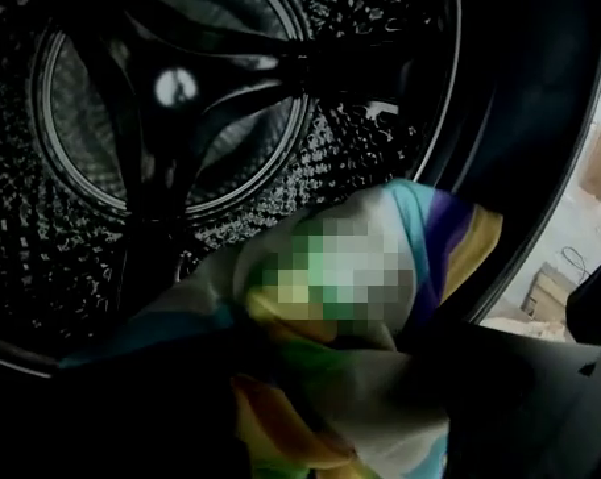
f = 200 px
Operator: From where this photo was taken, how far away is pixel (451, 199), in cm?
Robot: 10.0 centimeters
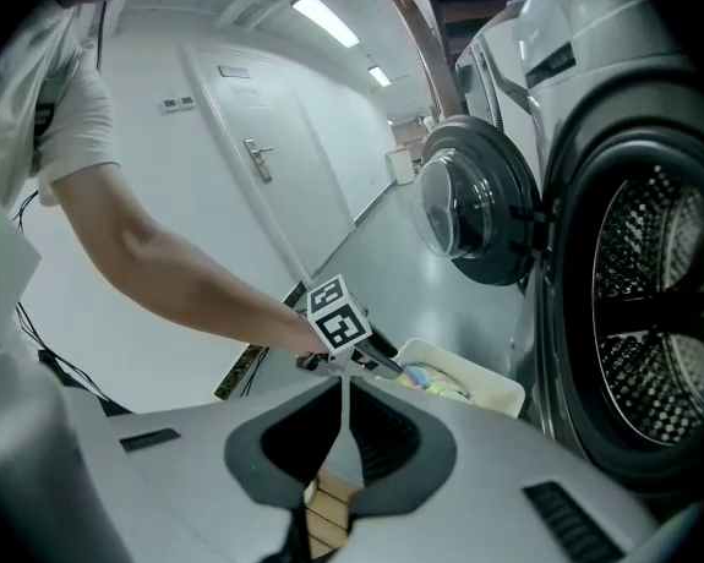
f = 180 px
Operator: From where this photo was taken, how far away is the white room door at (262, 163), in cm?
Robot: 110.7 centimeters
